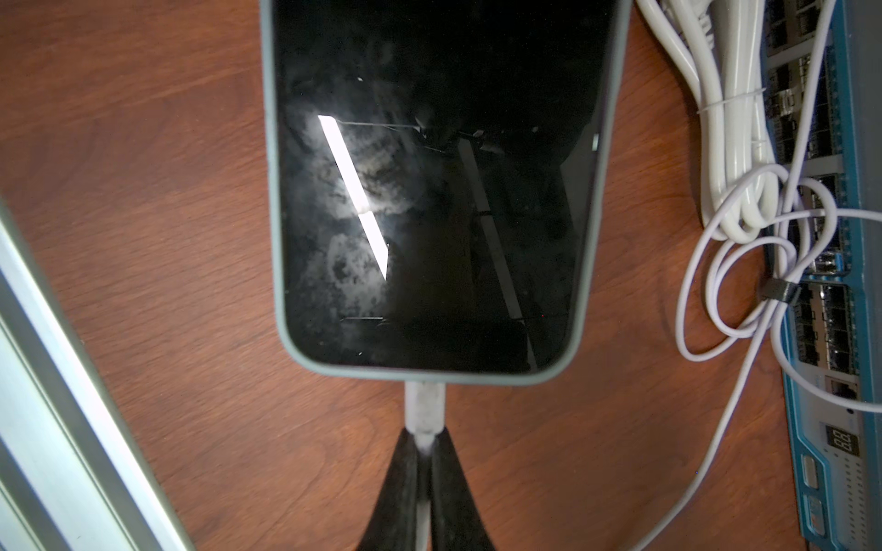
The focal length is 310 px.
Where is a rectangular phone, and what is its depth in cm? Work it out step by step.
Position in the image: (439, 111)
Endpoints: (269, 192), (602, 192)
Span in the image = 602 - 269 = 333 px
Actual span ≈ 7.3 cm
Depth = focal length · actual span / span in the image = 310 · 7.3 / 333 = 6.8 cm
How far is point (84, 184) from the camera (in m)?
0.130
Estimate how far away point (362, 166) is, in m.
0.068
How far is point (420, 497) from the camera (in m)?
0.079
